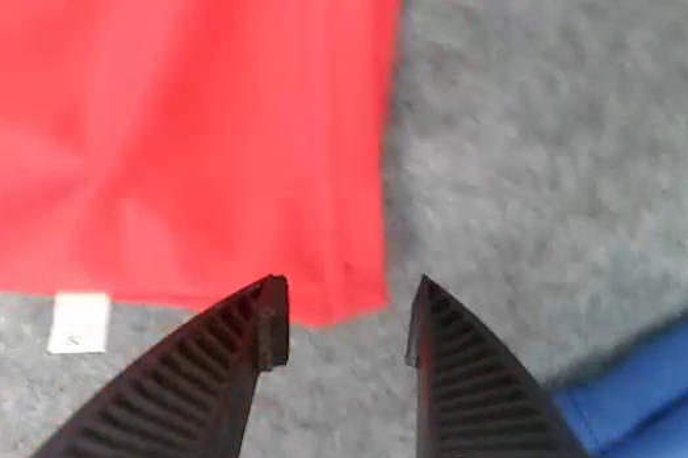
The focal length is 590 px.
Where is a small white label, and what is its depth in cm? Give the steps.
Pixel: (79, 320)
Opposite edges: (51, 323), (109, 323)
Span in pixels = 109 - 51 = 58 px
Physical span ~ 1.8 cm
Distance = focal length * physical span / span in pixels = 590 * 1.8 / 58 = 18.3 cm
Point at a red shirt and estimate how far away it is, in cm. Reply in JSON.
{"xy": [342, 278], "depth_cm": 18.0}
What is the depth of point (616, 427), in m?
0.177
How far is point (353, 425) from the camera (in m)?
0.206
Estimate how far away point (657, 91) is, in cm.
15.8
